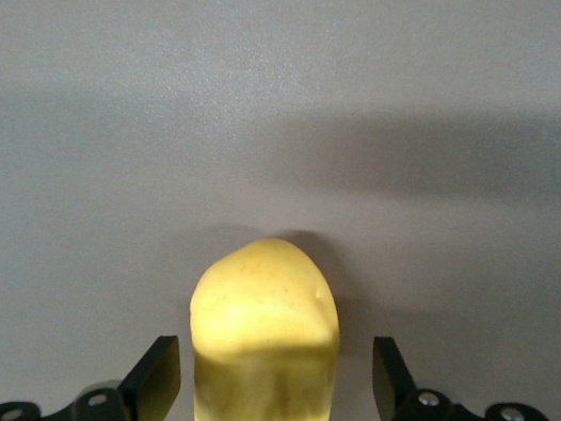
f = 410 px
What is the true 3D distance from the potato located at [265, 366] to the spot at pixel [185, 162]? 3.2 in or so.
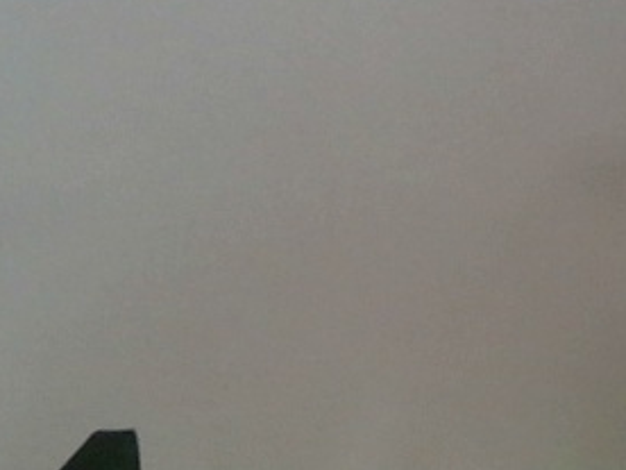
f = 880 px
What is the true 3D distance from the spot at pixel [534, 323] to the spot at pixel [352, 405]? 6.1 in or so.
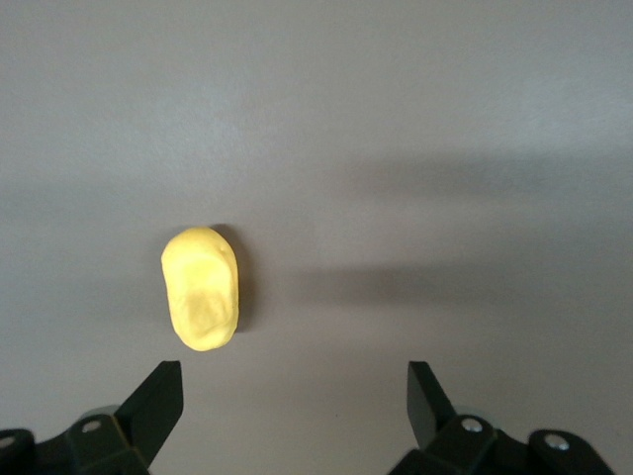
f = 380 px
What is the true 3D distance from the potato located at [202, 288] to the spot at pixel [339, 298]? 4.2 in or so.
